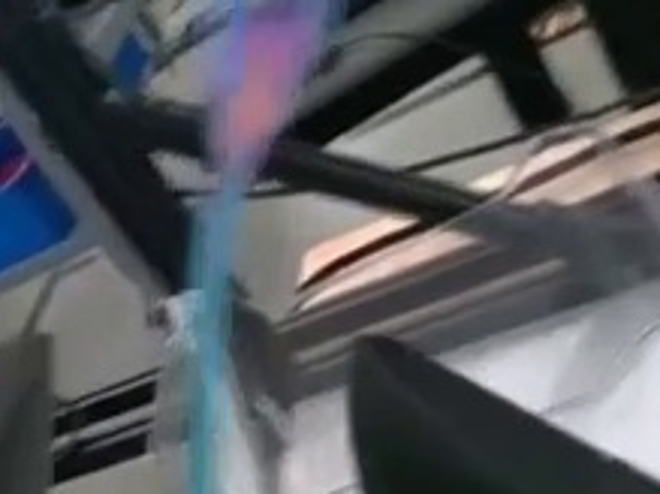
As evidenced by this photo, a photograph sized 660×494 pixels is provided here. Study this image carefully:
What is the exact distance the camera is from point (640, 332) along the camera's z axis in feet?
1.858

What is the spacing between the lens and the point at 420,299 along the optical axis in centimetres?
66.5

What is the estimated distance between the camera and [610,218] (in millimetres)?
581

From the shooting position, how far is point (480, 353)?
614 millimetres

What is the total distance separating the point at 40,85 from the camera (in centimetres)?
53.2

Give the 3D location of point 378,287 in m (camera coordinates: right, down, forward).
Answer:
(0.028, 0.027, 0.693)

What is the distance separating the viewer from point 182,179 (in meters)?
0.614

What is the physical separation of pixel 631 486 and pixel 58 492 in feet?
2.400

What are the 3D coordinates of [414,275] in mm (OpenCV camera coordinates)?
(51, 19, 681)

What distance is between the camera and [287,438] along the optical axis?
63.7 centimetres

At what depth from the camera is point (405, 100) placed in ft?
3.144

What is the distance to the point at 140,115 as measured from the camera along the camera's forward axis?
1.824 feet

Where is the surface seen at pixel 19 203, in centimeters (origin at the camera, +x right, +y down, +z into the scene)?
(-88.0, -12.3, 268.4)
